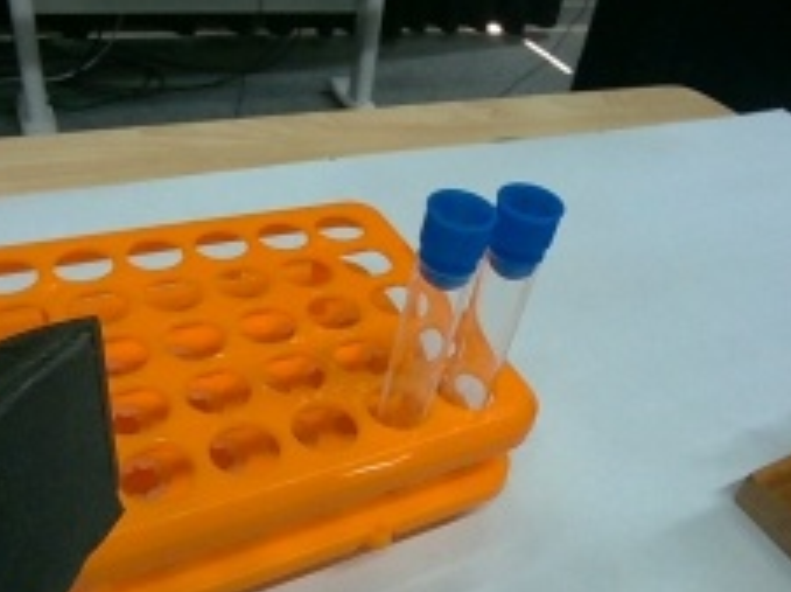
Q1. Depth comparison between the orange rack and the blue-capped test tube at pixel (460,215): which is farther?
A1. The orange rack is further away.

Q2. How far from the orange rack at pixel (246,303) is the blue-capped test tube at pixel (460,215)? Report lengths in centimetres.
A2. Best guess: 9.4 cm.

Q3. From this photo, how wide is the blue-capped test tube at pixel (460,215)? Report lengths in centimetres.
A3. I'd say 1.5 cm.

